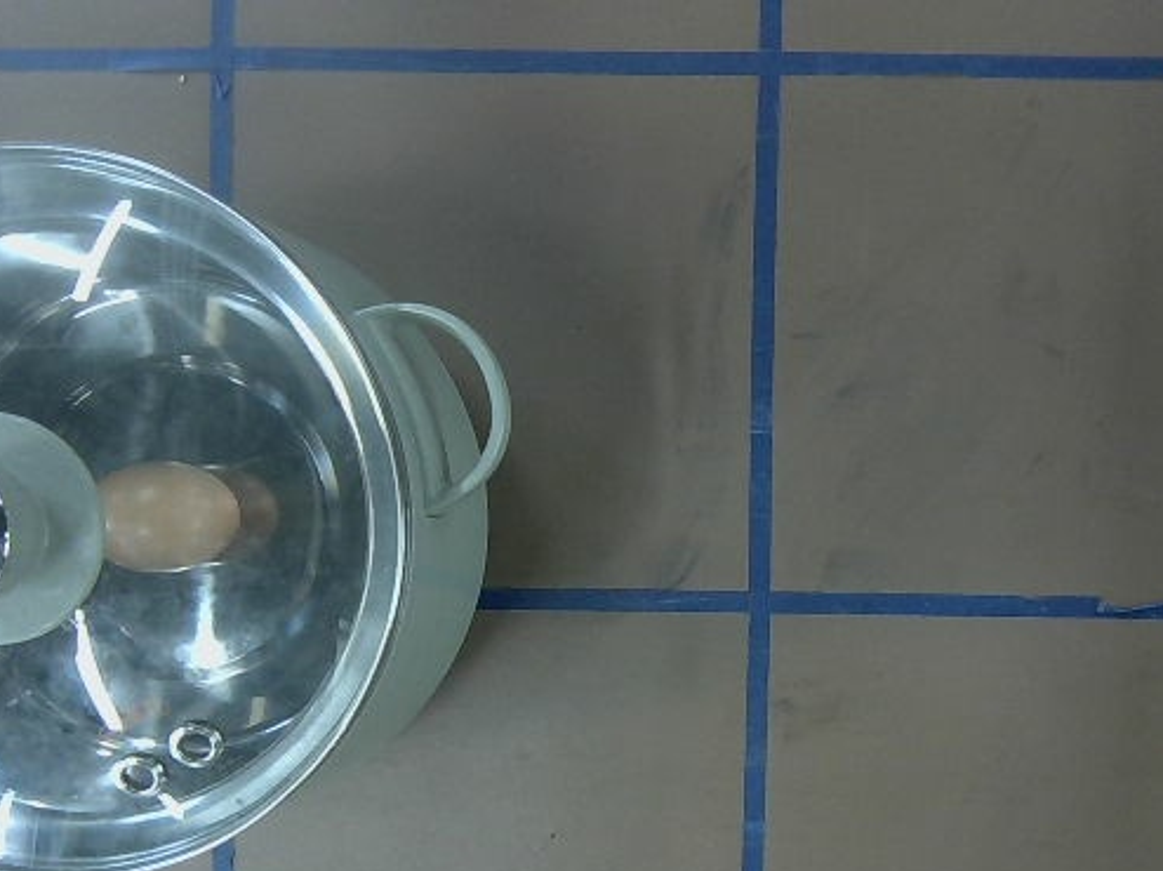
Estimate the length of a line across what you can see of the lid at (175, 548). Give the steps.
True size ≈ 22.5 cm
Edge pixels: (175, 180), (175, 858)
Size in pixels = 858 - 180 = 678 px
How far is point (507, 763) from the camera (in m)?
0.497
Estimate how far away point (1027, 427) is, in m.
0.486
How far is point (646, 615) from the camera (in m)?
0.493
